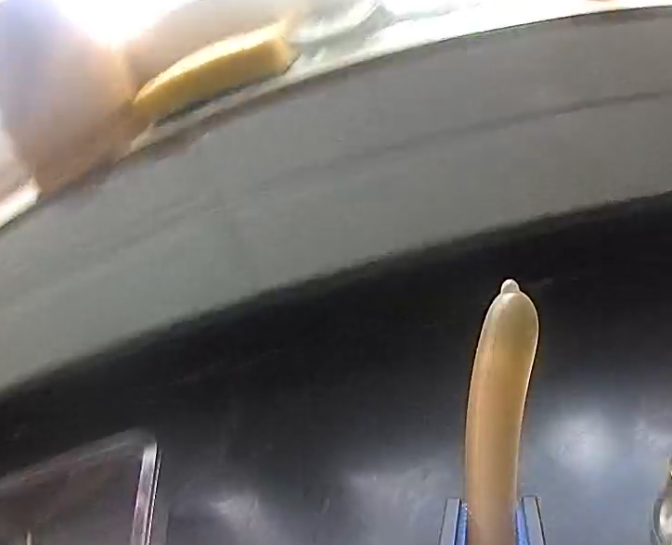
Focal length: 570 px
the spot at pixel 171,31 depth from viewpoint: 15 inches
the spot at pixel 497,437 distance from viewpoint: 5 inches
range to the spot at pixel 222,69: 13 inches
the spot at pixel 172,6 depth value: 14 inches
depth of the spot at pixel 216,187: 14 inches
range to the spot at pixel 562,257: 14 inches
